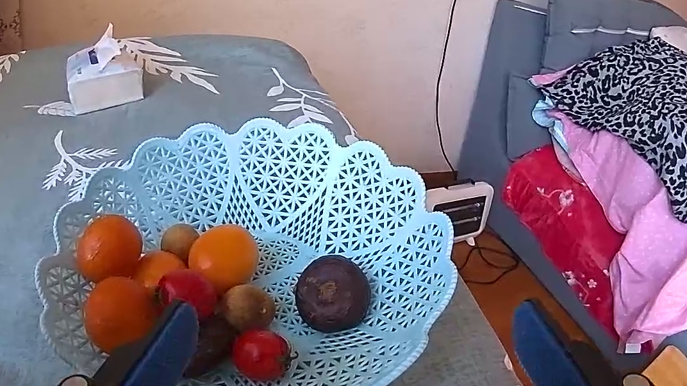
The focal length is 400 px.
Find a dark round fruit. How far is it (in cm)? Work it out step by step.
Position in the image: (332, 289)
Edges: (326, 255), (339, 331)
Size in pixels = √((339 - 326)² + (331 - 255)²) = 77 px
Actual size ≈ 4.0 cm
Distance from the camera = focal length × actual size / size in pixels = 400 × 4.0 / 77 = 20.8 cm
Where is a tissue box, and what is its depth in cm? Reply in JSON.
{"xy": [104, 78], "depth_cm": 37.3}
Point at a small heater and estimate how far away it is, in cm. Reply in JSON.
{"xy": [464, 202], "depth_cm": 135.2}
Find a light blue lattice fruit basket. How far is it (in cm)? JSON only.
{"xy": [311, 196], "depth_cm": 26.7}
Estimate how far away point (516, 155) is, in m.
1.401
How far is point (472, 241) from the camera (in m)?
1.437
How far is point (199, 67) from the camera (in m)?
0.519
